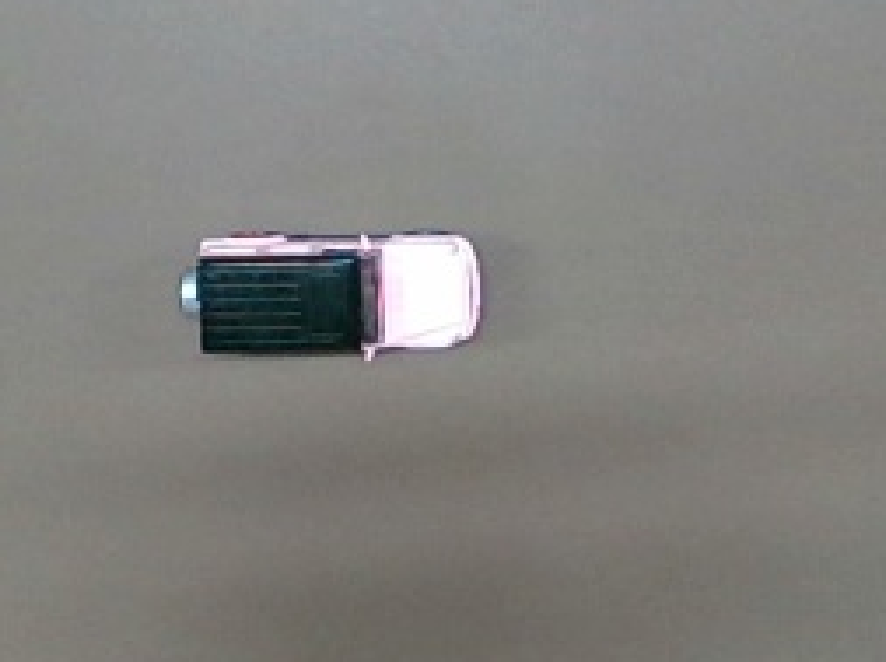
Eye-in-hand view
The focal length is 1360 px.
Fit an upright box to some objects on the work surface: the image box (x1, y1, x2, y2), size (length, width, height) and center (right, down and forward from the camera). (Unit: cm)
pink toy car: [179, 231, 480, 357], [12.6, 5.1, 4.4], [-4.9, -1.9, 61.1] cm

